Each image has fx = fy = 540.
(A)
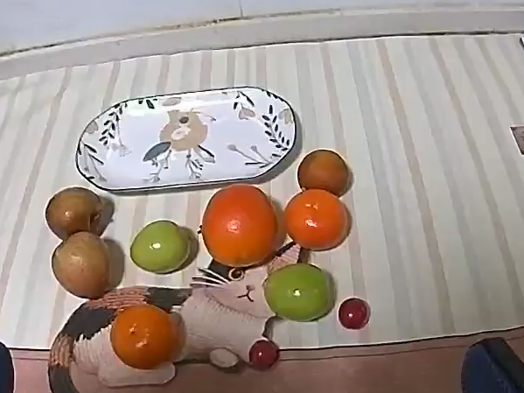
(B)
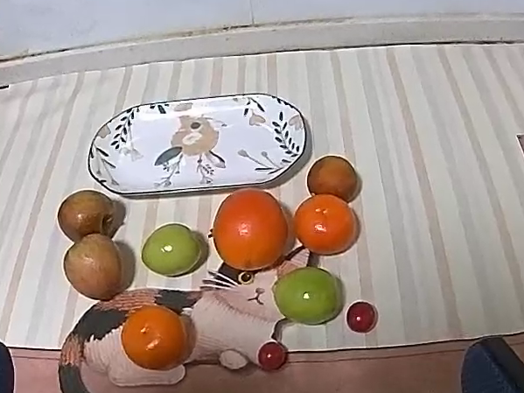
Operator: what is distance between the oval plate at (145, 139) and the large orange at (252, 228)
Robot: 9.4 inches
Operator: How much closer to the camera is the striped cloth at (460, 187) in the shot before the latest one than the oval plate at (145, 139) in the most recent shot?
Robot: 4.5 inches
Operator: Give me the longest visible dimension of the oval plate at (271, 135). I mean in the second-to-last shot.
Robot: 11.1 inches
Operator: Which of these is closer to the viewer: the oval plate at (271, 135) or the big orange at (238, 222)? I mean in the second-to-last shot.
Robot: the big orange
